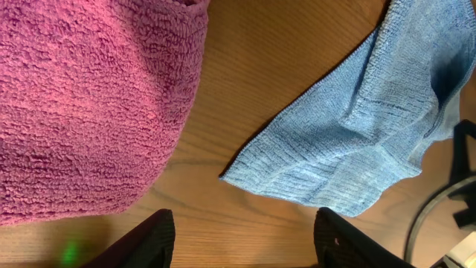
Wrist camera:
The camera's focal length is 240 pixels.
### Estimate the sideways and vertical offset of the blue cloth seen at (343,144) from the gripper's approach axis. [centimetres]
right by 12.7, then down by 6.8

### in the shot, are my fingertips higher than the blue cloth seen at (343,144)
no

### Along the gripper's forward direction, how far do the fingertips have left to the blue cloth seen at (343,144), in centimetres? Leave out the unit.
18.8

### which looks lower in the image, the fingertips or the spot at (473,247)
the spot at (473,247)

